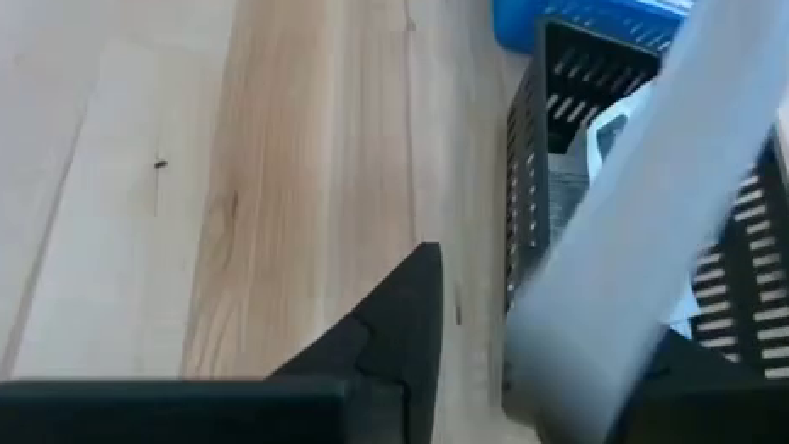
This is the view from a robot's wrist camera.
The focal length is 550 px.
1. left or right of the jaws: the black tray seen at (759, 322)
Right.
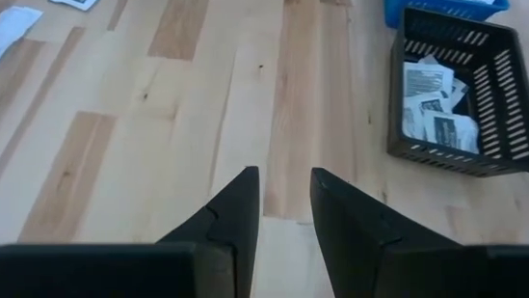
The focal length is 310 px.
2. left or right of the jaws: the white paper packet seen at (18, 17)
Left.
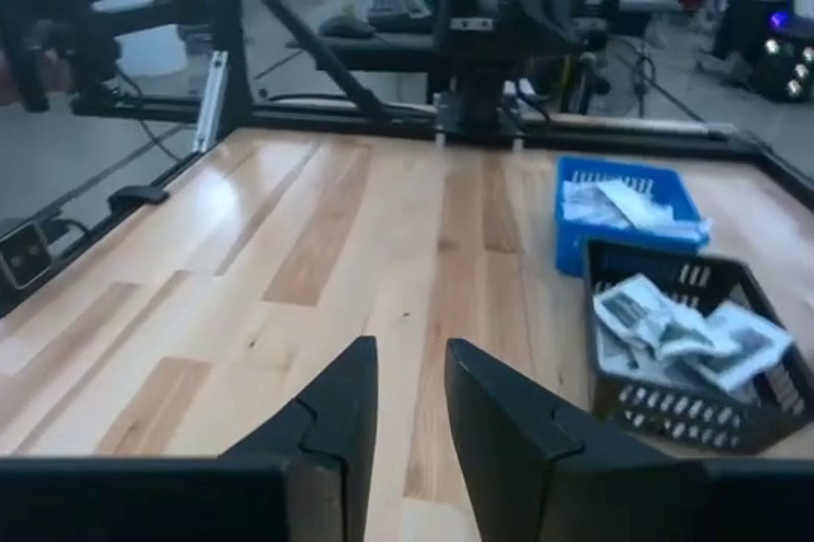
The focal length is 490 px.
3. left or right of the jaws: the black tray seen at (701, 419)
Right.
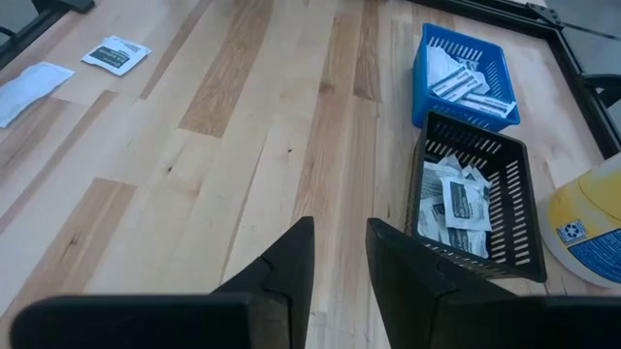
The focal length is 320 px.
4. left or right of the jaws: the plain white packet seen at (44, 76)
Left.
